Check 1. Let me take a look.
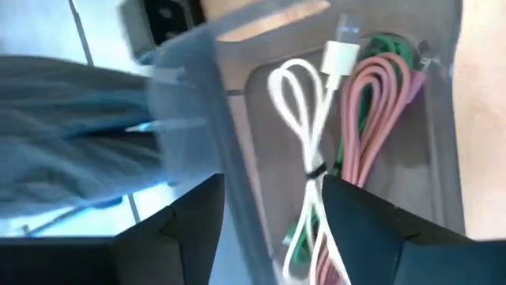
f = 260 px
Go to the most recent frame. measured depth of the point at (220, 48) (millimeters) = 215
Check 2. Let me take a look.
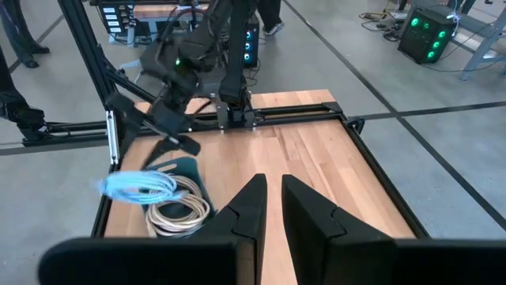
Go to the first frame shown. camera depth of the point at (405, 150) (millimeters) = 158
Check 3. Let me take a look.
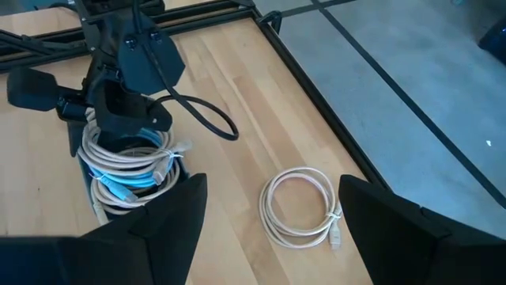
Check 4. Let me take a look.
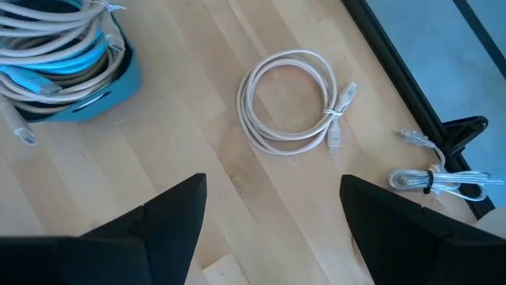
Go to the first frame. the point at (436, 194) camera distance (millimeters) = 154
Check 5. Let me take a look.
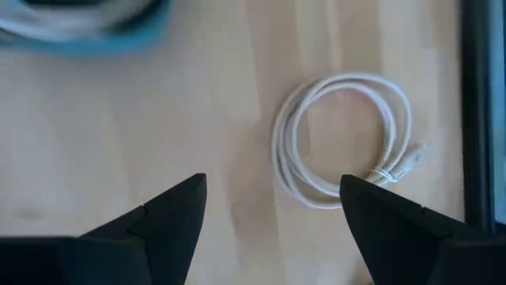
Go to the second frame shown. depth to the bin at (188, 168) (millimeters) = 617
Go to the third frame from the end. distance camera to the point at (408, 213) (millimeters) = 71
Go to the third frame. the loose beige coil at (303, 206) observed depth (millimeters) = 488
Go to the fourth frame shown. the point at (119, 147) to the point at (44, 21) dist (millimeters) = 163
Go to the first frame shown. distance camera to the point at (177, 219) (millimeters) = 66
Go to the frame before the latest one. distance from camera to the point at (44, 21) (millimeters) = 235
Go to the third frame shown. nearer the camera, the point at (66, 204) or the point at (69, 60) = point at (66, 204)
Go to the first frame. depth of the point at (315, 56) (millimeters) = 175
